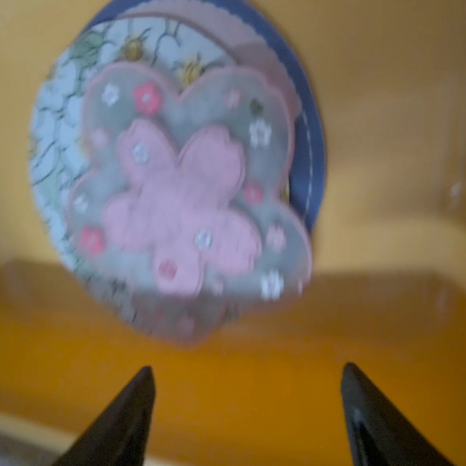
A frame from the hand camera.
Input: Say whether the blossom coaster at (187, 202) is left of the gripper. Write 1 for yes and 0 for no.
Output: 1
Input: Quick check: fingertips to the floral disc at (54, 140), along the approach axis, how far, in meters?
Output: The floral disc at (54, 140): 0.115 m.
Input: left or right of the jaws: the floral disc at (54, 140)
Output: From what I can see, left.
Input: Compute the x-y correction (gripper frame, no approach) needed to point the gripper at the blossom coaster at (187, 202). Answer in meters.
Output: The gripper should go 0.031 m left and 0.034 m up.
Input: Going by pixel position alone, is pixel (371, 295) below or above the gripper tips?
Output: Pixel (371, 295) appears above the gripper tips in the image.
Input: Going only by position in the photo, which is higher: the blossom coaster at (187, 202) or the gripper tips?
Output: In the photo, the blossom coaster at (187, 202) appears higher than the gripper tips.
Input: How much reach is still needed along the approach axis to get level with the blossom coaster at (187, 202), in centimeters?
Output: Close to 8.2 cm.
